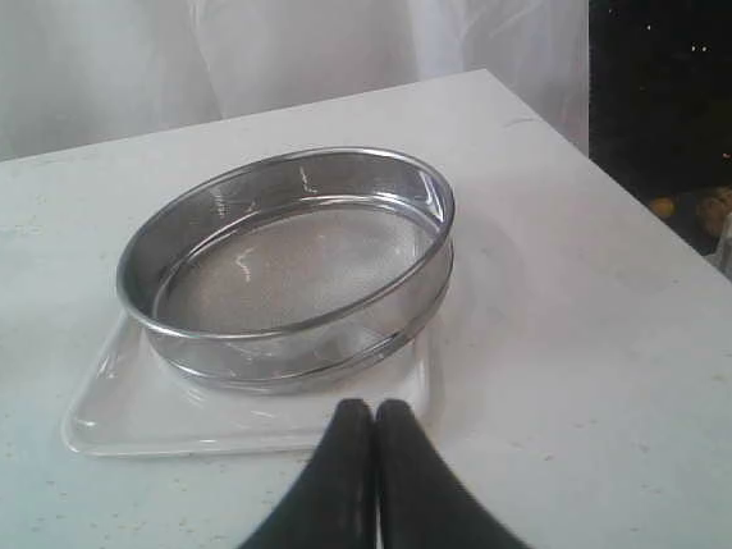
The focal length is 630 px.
Query: In gripper-forward terms, how far away is the tray near x=132, y=407 from the tips (cm)? Roughly is fine.
Result: 21 centimeters in the pointing direction.
Query: Please estimate how far the sieve near x=289, y=262 lies ahead of the gripper tips along its pointing axis. Measure in cm. Roughly is fine.
Result: About 32 centimeters.
Query: Horizontally speaking, is the sieve near x=289, y=262 right of the tool tip? (yes/no)
Result: No
Query: How much left-right adjustment before the fingers are lined up with the tray near x=132, y=407 (cm)? Roughly is fine.
Result: I'd say 13 centimeters left.
